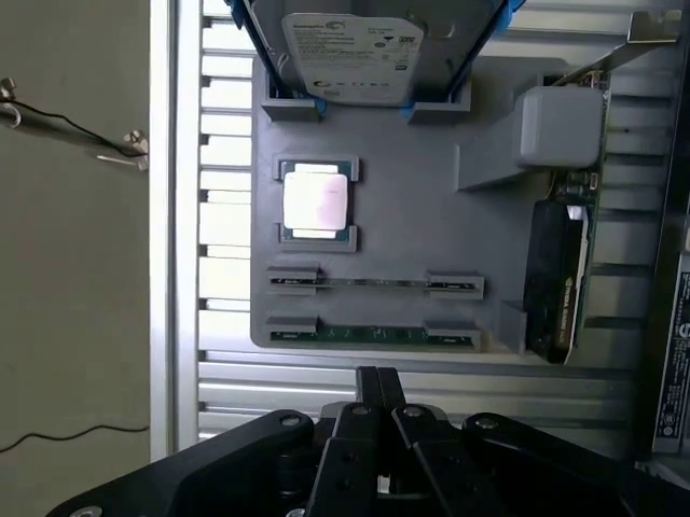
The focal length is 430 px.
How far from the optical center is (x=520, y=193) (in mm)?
293

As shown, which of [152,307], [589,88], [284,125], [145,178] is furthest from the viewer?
[145,178]

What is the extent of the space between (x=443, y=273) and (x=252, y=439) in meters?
0.222

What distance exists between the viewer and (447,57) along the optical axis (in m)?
0.206

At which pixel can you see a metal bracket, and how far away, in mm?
[649,29], 169 mm

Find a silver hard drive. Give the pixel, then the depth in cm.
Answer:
(350, 49), 19.8 cm

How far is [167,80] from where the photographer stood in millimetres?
299

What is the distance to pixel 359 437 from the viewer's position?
0.094m

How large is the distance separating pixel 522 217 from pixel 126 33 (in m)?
1.225

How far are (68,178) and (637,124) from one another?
130.4cm

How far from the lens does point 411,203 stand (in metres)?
0.296

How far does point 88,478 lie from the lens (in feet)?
4.133

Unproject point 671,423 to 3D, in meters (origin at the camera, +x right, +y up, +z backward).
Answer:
(0.234, -0.115, -0.300)

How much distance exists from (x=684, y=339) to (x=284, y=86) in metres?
0.319

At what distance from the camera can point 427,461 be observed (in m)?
0.084

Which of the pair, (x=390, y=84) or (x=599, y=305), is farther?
(x=599, y=305)

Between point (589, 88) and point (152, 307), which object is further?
point (152, 307)

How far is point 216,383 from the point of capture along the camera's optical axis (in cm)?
32.2

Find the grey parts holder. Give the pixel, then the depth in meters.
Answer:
[431,215], 0.297 meters

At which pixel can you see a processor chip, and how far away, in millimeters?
(315, 200), 283 millimeters

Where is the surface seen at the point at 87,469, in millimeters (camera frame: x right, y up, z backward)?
(-768, -617, -1256)
